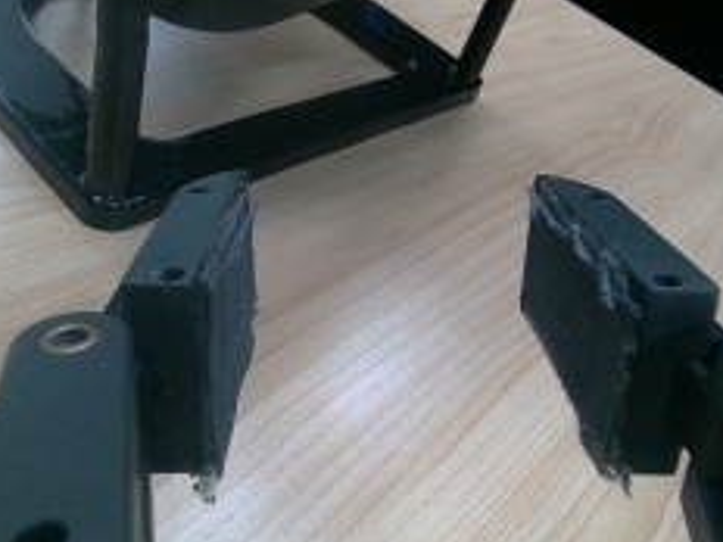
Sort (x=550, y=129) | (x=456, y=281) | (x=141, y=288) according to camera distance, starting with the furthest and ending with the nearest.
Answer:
1. (x=550, y=129)
2. (x=456, y=281)
3. (x=141, y=288)

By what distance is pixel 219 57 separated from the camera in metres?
0.361

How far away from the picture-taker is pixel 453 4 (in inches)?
20.94

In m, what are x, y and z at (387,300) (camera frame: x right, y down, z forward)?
(0.010, 0.012, 0.273)

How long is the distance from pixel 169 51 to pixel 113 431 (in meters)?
0.326

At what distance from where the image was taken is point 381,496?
0.212 m

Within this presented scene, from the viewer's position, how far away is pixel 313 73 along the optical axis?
38.4 centimetres

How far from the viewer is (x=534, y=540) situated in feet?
0.716

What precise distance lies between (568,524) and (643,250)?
16.6cm

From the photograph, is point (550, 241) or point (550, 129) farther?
point (550, 129)

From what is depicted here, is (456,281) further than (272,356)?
Yes

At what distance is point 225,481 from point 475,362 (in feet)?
0.358

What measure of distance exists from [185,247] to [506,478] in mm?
177

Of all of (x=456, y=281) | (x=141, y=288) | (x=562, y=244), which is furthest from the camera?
(x=456, y=281)

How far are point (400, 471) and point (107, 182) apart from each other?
0.471 ft

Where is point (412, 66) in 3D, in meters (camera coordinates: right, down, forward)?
(0.031, -0.123, 0.404)

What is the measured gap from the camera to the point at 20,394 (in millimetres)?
66

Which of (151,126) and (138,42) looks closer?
(138,42)

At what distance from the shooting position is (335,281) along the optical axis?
0.889 ft

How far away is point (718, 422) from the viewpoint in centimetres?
7.7

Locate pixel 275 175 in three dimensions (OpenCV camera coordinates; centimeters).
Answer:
(-3.9, -4.3, 30.6)

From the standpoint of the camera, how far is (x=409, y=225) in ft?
1.021

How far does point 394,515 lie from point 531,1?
0.518m
